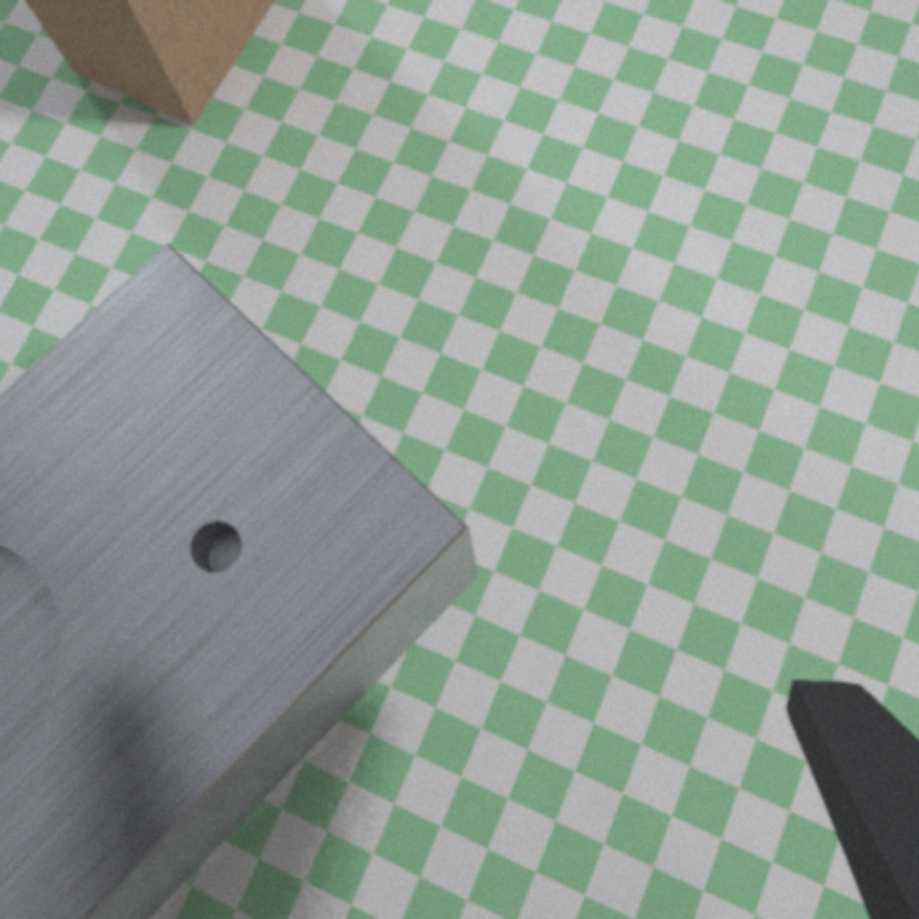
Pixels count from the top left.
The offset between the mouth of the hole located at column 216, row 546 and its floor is 0.009 meters.
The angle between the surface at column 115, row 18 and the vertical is 0 deg.
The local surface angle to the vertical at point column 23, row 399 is 90 deg.
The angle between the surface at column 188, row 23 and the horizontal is 90 deg.
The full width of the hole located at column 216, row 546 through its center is 0.008 meters.
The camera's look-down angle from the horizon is 75 deg.
